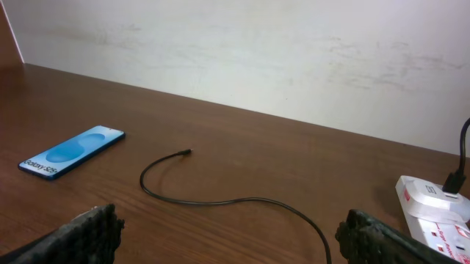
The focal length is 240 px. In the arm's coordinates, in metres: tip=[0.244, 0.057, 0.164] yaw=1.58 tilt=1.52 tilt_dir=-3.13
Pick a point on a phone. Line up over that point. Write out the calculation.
Phone: at (54, 162)
Spot straight below the gripper: below the image
Offset right in the image ≈ -0.283 m
Offset up in the image ≈ 0.249 m
Image right, in the arm's axes = (cos(yaw), sin(yaw)) = (cos(1.58), sin(1.58)) = (-0.009, 1.000)
Image up, in the arm's axes = (-sin(yaw), cos(yaw)) = (-1.000, -0.009)
Move = offset right × image right + offset up × image up = -0.283 × (-0.009, 1.000) + 0.249 × (-1.000, -0.009) = (-0.246, -0.285) m
Target = tip + move = (0.244, 0.057) + (-0.246, -0.285) = (-0.002, -0.228) m
Distance to move = √((-0.246)² + (-0.285)²) = 0.376 m
Lined up already (within 0.02 m)? 0.376 ≥ 0.02, so no
